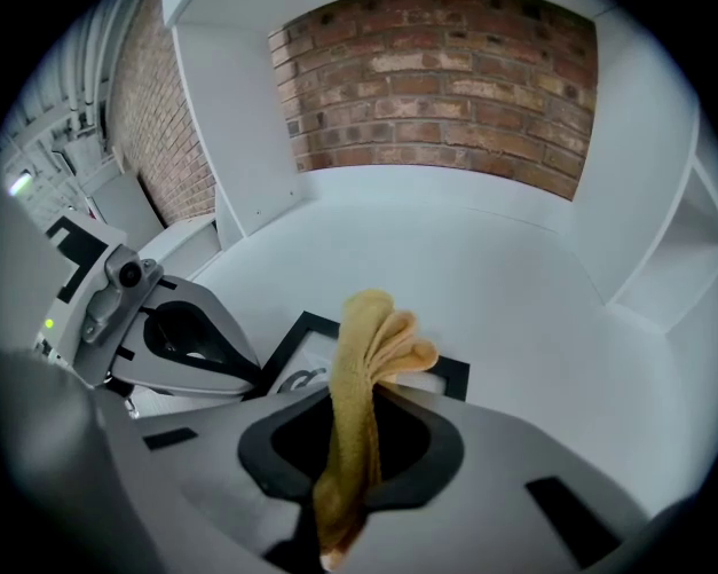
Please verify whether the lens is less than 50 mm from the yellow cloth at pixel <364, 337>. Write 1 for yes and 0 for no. 0
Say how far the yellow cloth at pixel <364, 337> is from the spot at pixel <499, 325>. 136 mm
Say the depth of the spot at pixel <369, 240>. 263 mm
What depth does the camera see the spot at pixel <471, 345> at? 128 mm
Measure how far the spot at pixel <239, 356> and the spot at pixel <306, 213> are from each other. 365 mm
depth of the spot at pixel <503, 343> 123 mm
